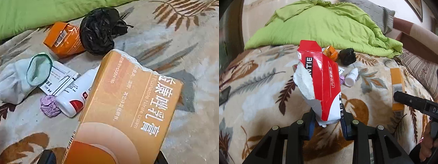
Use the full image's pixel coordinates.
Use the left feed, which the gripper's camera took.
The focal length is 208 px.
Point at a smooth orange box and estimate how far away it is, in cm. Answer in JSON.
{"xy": [115, 137], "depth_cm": 10.6}
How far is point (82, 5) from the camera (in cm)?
46.0
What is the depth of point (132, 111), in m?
0.109
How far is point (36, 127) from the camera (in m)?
0.260
